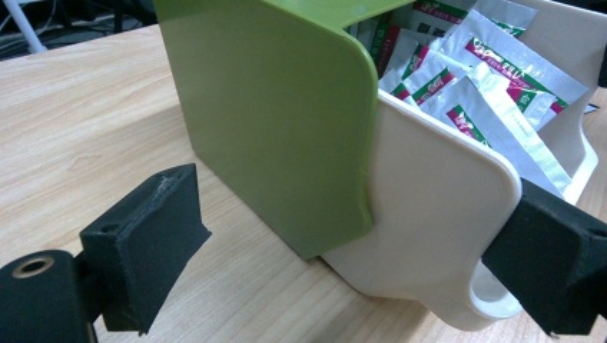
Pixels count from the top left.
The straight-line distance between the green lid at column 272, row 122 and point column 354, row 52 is 0.05 m.
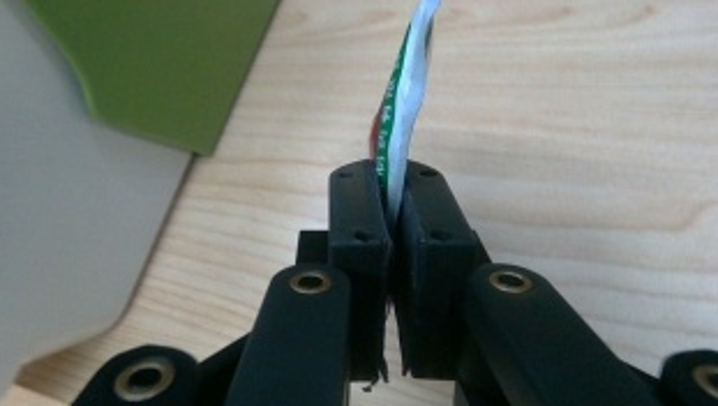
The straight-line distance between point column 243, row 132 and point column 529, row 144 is 0.13 m.
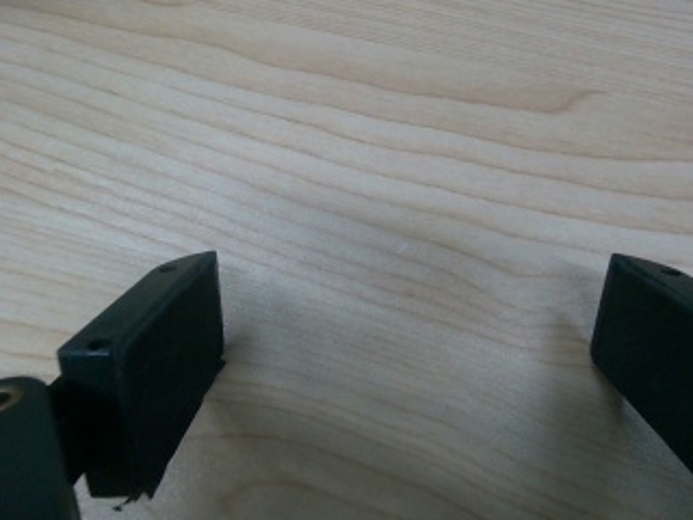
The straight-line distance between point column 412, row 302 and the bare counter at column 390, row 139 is 0.05 m.
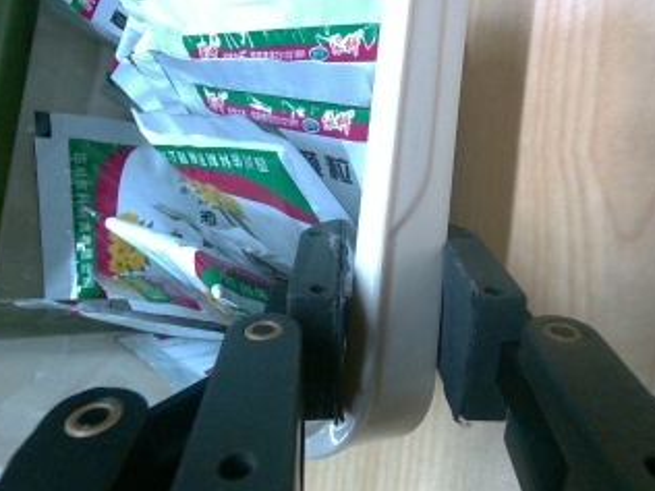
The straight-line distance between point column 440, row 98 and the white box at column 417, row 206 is 0.02 m.
